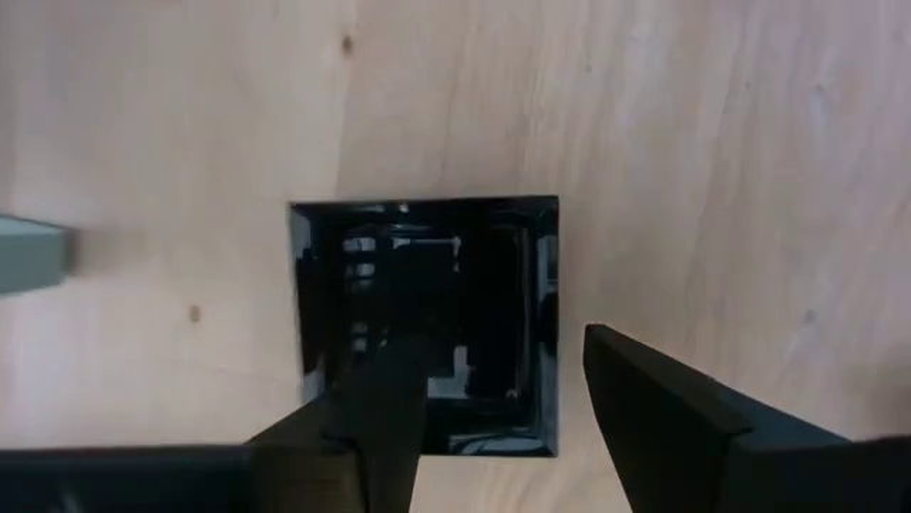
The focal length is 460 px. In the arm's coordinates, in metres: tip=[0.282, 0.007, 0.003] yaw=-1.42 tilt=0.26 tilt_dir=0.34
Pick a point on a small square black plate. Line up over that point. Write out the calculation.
Small square black plate: pixel (424, 321)
Spot straight below the gripper: (501, 337)
Offset right in the image ≈ -0.019 m
Offset up in the image ≈ 0.004 m
Image right, in the arm's axes = (cos(yaw), sin(yaw)) = (cos(-1.42), sin(-1.42)) = (0.150, -0.989)
Image up, in the arm's axes = (-sin(yaw), cos(yaw)) = (0.989, 0.150)
Move = offset right × image right + offset up × image up = -0.019 × (0.150, -0.989) + 0.004 × (0.989, 0.150) = (0.001, 0.019) m
Target = tip + move = (0.282, 0.007) + (0.001, 0.019) = (0.283, 0.026) m
Distance to move = √(0.001² + 0.019²) = 0.019 m
Lined up to begin with (within 0.02 m)? 0.019 < 0.02, so yes
